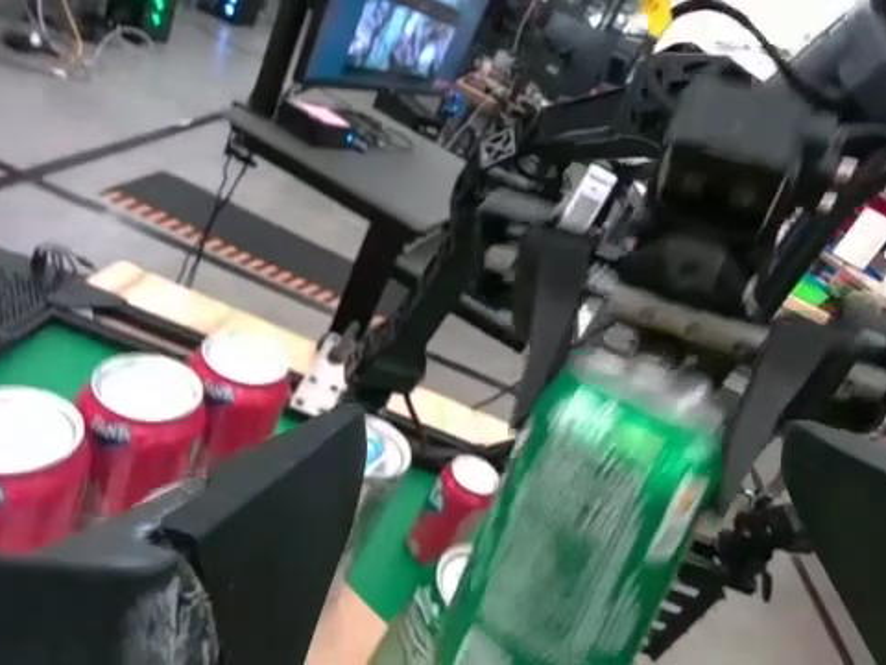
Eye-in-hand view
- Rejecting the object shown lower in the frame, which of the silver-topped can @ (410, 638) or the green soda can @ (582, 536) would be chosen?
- the green soda can
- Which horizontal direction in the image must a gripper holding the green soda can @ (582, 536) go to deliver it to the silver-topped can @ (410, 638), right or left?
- left
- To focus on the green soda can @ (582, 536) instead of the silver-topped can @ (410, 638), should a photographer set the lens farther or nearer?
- nearer
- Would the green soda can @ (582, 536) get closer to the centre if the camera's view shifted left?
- no
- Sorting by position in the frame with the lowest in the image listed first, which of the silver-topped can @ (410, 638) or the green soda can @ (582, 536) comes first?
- the silver-topped can
